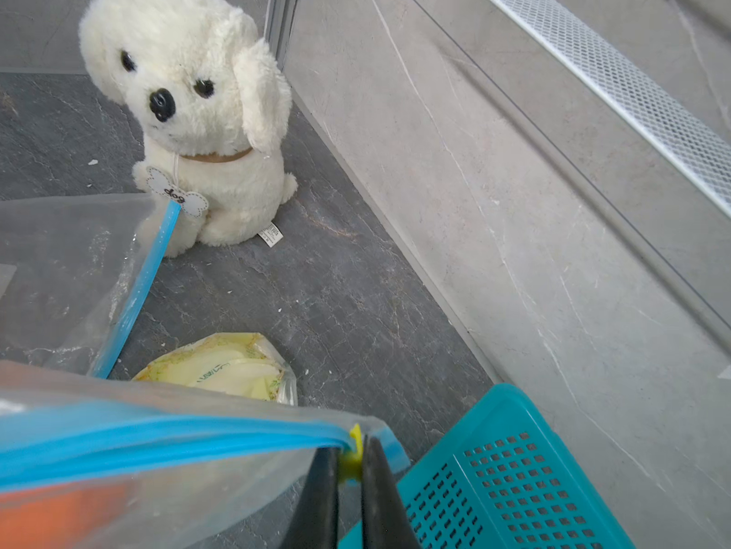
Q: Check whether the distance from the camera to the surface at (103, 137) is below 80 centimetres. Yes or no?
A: yes
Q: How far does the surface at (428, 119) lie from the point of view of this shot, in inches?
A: approx. 16.6 inches
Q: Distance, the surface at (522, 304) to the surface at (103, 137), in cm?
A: approx. 54.5 centimetres
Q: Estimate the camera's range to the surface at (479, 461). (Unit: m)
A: approx. 0.325 metres
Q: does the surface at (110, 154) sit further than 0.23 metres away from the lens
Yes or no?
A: yes
